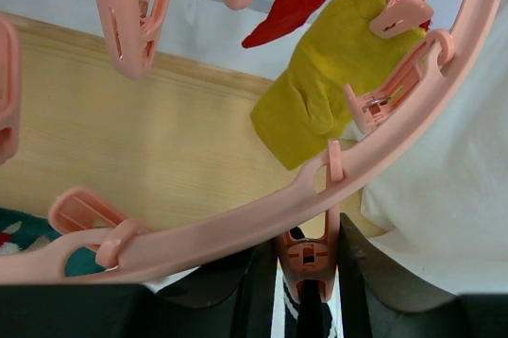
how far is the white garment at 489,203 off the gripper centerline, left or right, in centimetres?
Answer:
16.5 centimetres right
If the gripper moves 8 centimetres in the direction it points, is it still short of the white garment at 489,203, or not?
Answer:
yes
